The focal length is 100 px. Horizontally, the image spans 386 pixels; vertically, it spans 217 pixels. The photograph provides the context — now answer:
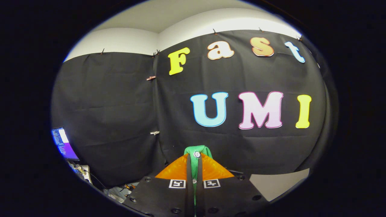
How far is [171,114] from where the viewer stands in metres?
0.996

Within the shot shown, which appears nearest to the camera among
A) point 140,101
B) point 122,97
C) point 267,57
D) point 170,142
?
point 267,57

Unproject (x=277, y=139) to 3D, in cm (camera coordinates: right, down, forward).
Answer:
(62.8, 23.9, 53.4)

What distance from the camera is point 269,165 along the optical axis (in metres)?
0.548

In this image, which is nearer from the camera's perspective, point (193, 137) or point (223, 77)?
point (223, 77)

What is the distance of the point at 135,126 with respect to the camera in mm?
862

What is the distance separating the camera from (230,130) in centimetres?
72.6

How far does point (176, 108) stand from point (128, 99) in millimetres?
518

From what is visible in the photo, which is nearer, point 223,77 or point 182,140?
point 223,77

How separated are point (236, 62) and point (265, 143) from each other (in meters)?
0.764

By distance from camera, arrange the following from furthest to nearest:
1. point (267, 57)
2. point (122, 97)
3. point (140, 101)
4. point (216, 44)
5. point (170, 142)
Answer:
point (170, 142) → point (140, 101) → point (122, 97) → point (216, 44) → point (267, 57)

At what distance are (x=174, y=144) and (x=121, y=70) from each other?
1.127 meters

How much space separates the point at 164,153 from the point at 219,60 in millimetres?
1247

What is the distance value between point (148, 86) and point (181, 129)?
683mm

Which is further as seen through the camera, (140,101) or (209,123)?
(140,101)

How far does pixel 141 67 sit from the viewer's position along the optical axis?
95.2 cm

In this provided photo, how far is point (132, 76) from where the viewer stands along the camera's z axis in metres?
0.875

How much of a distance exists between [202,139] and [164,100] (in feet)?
2.014

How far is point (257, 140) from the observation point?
2.038ft

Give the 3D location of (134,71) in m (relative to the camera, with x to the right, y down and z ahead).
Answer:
(-0.707, -0.547, 0.884)

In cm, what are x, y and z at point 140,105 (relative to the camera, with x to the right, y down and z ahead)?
(-58.5, -8.8, 93.5)

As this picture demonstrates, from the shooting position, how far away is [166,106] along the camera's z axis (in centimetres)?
102.4

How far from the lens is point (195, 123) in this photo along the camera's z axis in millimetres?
871
